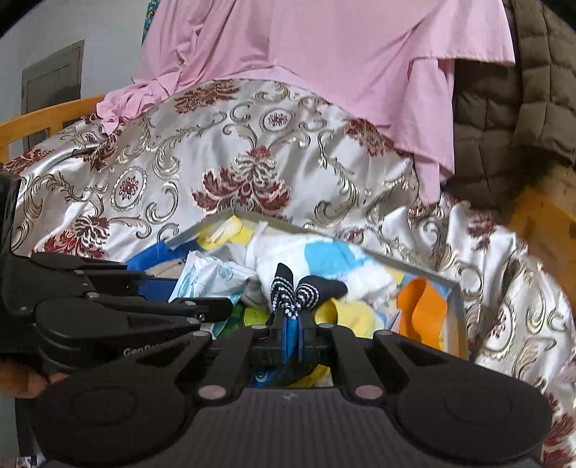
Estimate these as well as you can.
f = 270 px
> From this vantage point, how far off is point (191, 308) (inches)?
5.9
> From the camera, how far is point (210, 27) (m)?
0.652
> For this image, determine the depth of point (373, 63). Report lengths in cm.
64.6
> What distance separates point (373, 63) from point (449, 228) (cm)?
60.3
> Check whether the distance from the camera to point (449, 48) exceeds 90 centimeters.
No.
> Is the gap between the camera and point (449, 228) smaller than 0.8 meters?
Yes.
